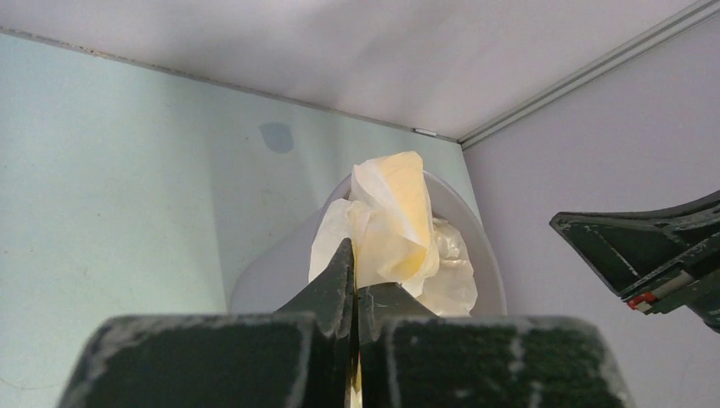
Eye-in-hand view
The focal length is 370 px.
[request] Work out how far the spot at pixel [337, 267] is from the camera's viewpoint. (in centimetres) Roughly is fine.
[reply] 11
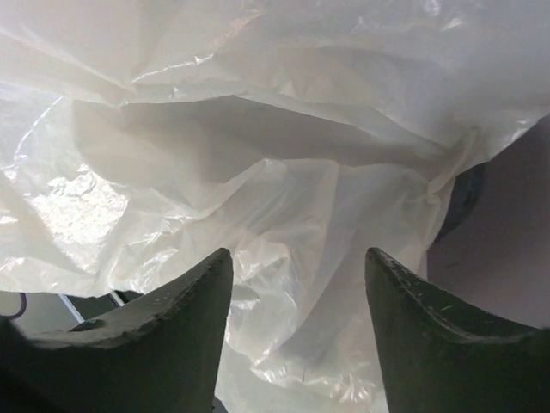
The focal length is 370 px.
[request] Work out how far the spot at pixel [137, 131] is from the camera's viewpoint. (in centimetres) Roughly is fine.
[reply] 17
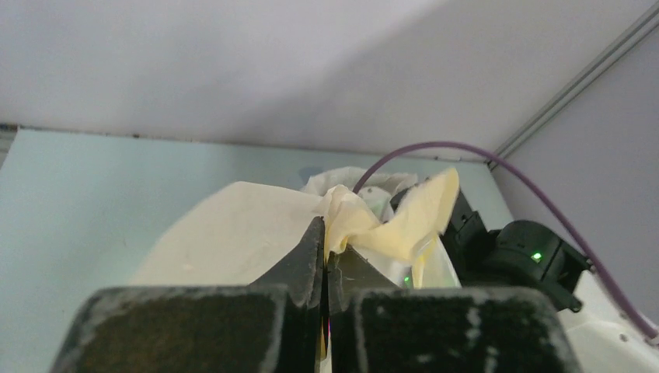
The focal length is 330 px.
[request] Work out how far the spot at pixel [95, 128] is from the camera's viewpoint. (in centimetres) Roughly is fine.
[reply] 65
